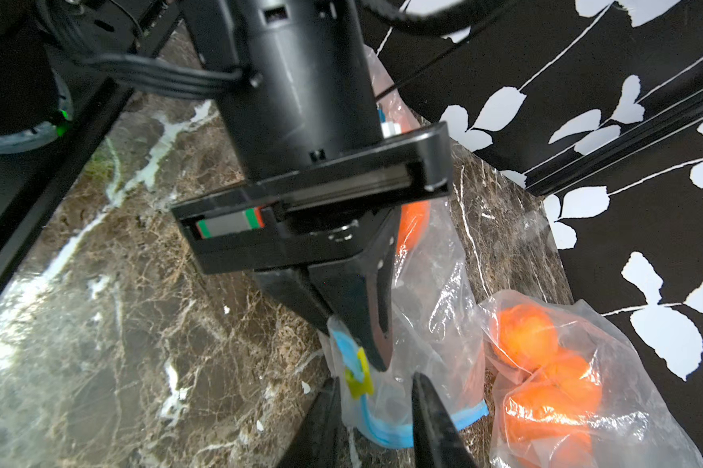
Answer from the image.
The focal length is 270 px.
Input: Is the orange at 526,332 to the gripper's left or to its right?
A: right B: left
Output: A: right
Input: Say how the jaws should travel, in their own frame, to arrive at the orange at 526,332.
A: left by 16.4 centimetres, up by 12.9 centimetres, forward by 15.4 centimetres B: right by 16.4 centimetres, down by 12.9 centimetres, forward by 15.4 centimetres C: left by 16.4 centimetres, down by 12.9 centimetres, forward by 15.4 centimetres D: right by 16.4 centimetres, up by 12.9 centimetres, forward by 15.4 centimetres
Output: B: right by 16.4 centimetres, down by 12.9 centimetres, forward by 15.4 centimetres
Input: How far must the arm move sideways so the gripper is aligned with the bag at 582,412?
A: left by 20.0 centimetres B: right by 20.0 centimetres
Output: B: right by 20.0 centimetres
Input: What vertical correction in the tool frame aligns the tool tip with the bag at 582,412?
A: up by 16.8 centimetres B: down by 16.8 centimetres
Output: B: down by 16.8 centimetres
